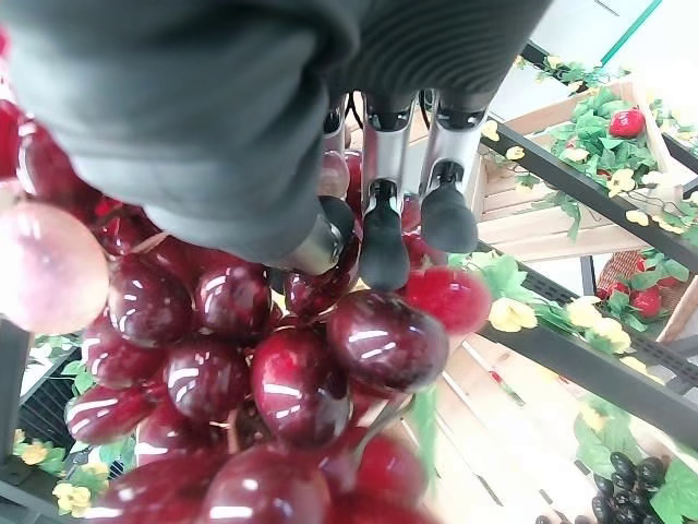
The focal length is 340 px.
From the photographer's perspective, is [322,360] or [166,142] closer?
[166,142]

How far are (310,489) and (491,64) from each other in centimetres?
11.2

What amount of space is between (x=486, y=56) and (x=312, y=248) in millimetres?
56

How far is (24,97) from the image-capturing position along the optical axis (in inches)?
1.95

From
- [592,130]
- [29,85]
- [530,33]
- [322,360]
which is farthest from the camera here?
[592,130]

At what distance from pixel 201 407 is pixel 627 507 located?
0.591m

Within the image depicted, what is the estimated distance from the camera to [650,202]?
2.052 ft

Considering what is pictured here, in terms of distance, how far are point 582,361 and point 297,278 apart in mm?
327

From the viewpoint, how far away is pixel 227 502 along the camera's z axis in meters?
0.086

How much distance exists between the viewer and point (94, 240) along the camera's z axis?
10.2 cm

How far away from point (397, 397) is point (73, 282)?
0.341ft

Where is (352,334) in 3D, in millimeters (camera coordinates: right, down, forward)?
(5, 14, 87)

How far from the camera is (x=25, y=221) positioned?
0.298 feet

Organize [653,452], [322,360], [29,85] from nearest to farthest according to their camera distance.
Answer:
[29,85], [322,360], [653,452]

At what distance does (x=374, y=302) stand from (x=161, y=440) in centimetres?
8.2

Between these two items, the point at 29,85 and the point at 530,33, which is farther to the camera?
the point at 530,33

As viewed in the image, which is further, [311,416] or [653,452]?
[653,452]

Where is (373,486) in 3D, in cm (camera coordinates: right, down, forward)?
(1.3, 6.5, 10.9)

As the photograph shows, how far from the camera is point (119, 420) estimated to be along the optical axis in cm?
11.9

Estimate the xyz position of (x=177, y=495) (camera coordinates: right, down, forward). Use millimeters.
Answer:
(-43, 60, 96)

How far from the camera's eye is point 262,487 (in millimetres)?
86

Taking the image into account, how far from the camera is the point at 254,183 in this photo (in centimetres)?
6.0

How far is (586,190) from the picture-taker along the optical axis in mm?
635
